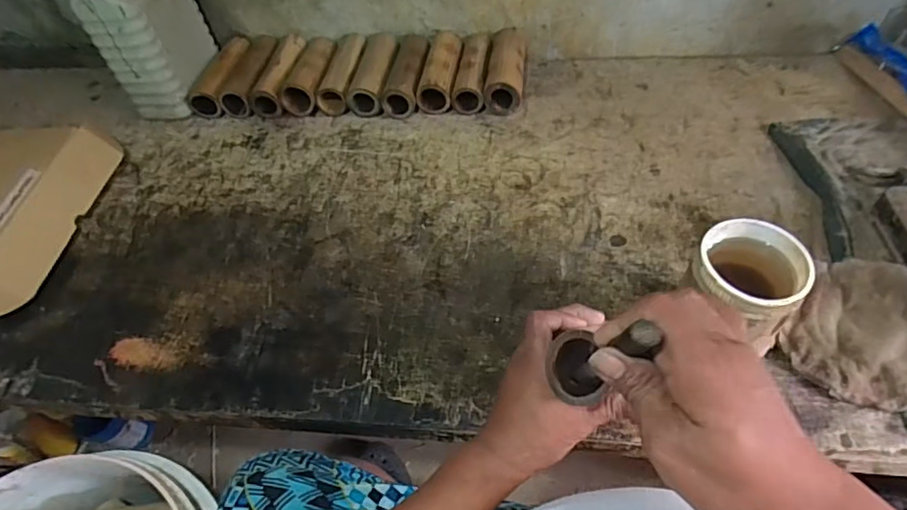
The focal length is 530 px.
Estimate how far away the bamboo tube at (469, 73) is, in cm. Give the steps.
Edge pixels: (473, 34), (465, 114)
Physical size ≈ 13.5 cm
Size in the image = √((473 − 465)² + (114 − 34)²) = 80 px
Distance = focal length × physical size / size in the image = 530 × 13.5 / 80 = 89.4 cm
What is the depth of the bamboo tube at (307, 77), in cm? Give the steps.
Edge pixels: (318, 37), (292, 114)
Physical size ≈ 14.0 cm
Size in the image = √((318 − 292)² + (114 − 37)²) = 81 px
Distance = focal length × physical size / size in the image = 530 × 14.0 / 81 = 91.6 cm
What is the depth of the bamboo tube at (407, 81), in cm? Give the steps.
Edge pixels: (413, 34), (394, 117)
Physical size ≈ 14.2 cm
Size in the image = √((413 − 394)² + (117 − 34)²) = 85 px
Distance = focal length × physical size / size in the image = 530 × 14.2 / 85 = 88.5 cm
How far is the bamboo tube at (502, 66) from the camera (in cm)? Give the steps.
Edge pixels: (514, 28), (499, 115)
Physical size ≈ 14.3 cm
Size in the image = √((514 − 499)² + (115 − 28)²) = 88 px
Distance = focal length × physical size / size in the image = 530 × 14.3 / 88 = 86.1 cm
